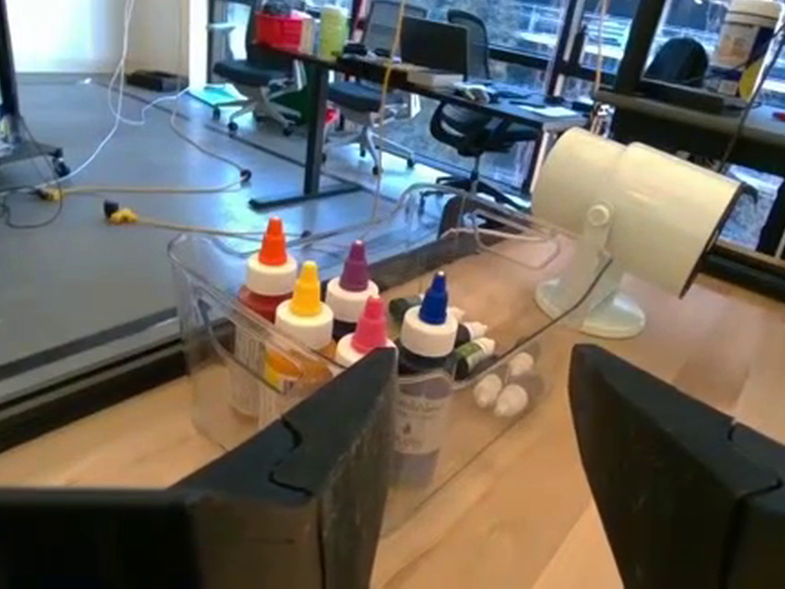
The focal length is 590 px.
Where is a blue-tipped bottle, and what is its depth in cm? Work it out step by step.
Pixel: (427, 322)
Opposite edges: (415, 486), (432, 278)
Apparent size = sqrt((432 - 415)^2 + (486 - 278)^2) = 209 px
Physical size: about 10.5 cm
Distance from the camera = focal length * physical size / apparent size = 590 * 10.5 / 209 = 29.6 cm
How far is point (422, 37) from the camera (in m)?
2.391
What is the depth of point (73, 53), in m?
4.188
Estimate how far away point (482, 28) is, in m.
2.778
